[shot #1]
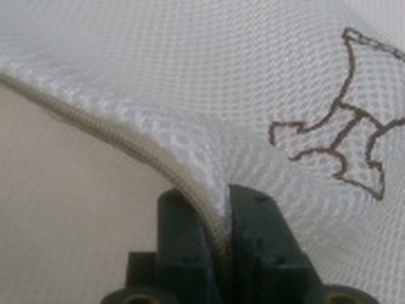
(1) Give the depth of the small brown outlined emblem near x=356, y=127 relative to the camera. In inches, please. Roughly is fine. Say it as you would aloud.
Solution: Nine inches.
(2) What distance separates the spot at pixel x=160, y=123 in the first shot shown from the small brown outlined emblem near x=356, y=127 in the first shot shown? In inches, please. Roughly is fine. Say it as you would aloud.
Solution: Six inches.
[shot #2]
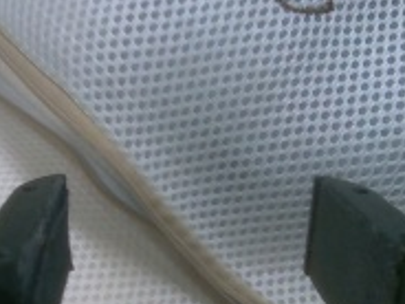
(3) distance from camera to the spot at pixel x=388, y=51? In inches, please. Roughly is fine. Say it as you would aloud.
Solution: Six inches.
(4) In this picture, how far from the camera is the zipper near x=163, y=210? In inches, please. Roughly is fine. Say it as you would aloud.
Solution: Six inches.
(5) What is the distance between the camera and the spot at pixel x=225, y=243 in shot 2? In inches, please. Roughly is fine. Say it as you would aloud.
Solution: Six inches.
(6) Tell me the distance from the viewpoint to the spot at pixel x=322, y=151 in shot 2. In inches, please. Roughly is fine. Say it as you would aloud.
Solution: Six inches.
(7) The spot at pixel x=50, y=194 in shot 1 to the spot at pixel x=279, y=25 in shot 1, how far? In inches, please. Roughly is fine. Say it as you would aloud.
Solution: Six inches.
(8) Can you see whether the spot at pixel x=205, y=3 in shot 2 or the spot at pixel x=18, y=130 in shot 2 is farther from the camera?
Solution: The spot at pixel x=18, y=130 in shot 2.
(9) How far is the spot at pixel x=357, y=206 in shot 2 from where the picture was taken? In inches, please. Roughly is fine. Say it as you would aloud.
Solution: Four inches.
